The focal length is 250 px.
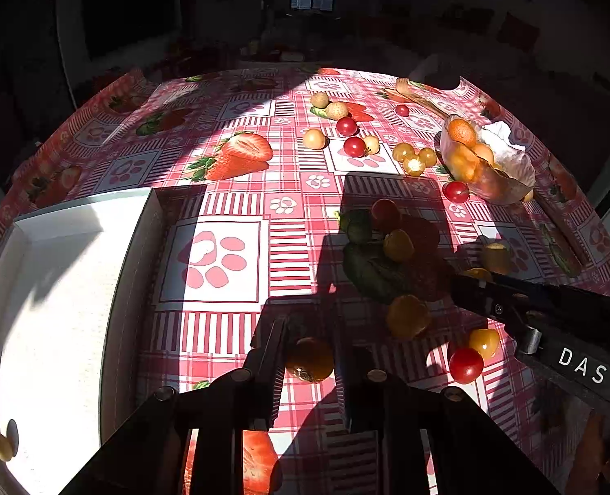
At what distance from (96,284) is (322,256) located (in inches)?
6.50

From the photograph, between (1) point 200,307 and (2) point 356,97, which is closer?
(1) point 200,307

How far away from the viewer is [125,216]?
0.158 meters

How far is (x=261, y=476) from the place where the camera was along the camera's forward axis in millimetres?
83

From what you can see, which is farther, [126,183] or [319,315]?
[126,183]

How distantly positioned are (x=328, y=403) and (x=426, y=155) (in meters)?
0.242

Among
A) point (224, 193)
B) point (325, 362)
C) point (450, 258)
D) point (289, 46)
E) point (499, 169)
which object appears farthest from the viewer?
point (289, 46)

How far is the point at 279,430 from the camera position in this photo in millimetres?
99

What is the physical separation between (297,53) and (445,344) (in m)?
1.791

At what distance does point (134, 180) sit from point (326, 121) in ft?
0.755

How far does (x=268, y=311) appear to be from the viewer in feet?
0.452

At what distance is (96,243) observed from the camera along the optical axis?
0.155 m

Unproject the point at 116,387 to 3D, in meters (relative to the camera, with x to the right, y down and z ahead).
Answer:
(-0.092, 0.065, 0.082)

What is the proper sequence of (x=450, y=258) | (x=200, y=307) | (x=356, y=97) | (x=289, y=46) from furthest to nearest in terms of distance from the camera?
(x=289, y=46) → (x=356, y=97) → (x=450, y=258) → (x=200, y=307)

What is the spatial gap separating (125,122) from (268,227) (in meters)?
0.367

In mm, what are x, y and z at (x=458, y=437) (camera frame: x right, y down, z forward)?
(41, 49, 42)

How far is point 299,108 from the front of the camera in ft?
1.019

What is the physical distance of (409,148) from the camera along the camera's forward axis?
22.6 cm

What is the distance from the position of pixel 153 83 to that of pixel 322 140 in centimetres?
49.6

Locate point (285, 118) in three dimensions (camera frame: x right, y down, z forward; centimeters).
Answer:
(-2.5, -16.1, 28.5)

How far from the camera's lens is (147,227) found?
0.138 meters

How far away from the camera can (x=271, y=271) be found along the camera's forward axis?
0.505ft

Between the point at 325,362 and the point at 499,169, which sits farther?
the point at 499,169
